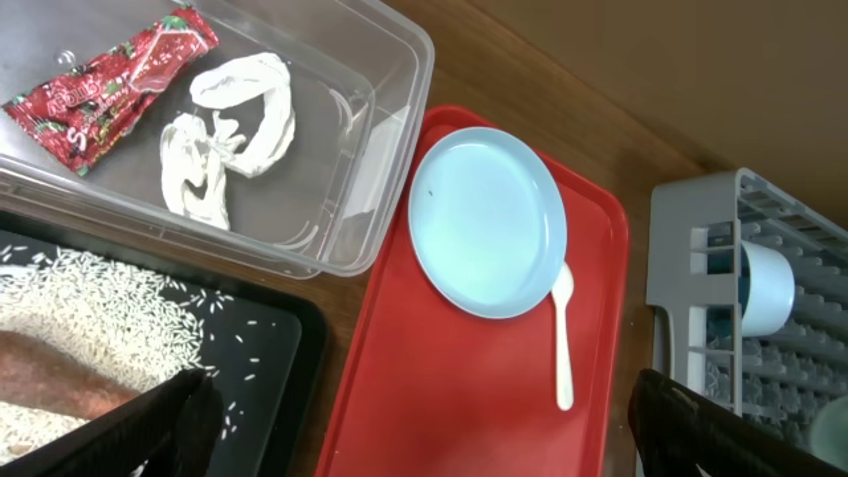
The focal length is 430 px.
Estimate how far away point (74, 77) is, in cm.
27.6
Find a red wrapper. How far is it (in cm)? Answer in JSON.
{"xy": [84, 107], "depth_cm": 27.5}
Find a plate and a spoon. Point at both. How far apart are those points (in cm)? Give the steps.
Plate: at (486, 211), depth ≈ 42.9 cm
Spoon: at (563, 285), depth ≈ 45.9 cm
Offset in the image plane ≈ 11.6 cm
Depth offset = 45.9 - 42.9 = 3.0 cm
Distance = sqrt(offset in the image plane^2 + depth offset^2) = sqrt(11.6^2 + 3.0^2) = 12.0 cm
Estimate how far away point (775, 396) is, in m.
0.589
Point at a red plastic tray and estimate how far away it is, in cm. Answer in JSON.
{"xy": [445, 411], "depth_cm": 38.1}
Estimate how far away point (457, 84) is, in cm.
43.7
